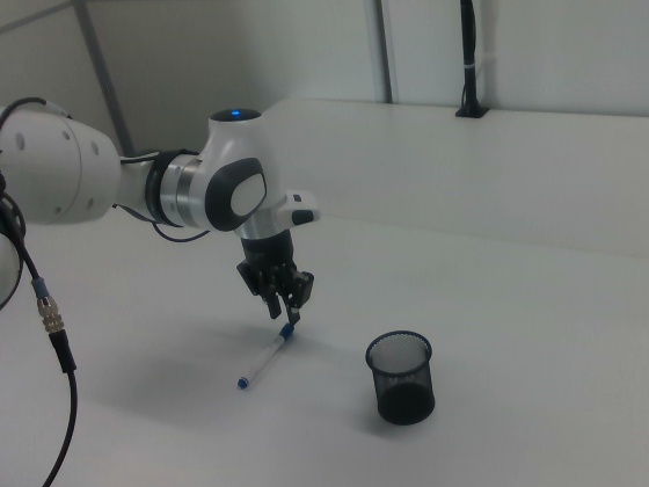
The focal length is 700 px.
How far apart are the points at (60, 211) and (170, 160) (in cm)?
25.9
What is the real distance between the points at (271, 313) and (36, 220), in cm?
51.1
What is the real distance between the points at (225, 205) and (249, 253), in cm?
16.4
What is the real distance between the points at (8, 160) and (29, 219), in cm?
7.4
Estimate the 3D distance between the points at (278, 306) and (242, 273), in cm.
8.3
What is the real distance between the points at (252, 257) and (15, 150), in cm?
45.9
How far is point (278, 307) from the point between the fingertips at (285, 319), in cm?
2.3
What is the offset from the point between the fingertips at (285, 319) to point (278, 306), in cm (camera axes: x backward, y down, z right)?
-0.4, -2.1, -1.2
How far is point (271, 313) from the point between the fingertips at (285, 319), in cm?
2.5
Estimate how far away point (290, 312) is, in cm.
112.0
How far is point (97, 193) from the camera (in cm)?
70.1
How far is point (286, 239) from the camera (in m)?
1.05
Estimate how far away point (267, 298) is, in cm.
112.9
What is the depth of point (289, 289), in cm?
110.1
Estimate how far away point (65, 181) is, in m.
0.66
